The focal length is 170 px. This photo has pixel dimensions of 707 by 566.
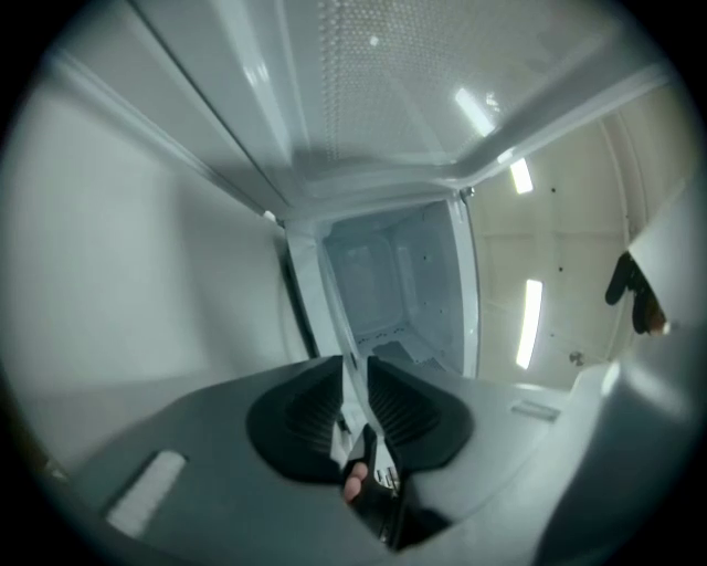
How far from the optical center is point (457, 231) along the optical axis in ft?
0.62

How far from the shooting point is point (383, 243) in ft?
1.11

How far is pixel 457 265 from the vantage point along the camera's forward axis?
0.647ft

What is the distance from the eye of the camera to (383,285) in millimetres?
353

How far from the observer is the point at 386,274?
349 millimetres

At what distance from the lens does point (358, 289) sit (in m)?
0.35

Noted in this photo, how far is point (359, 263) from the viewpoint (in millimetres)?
340
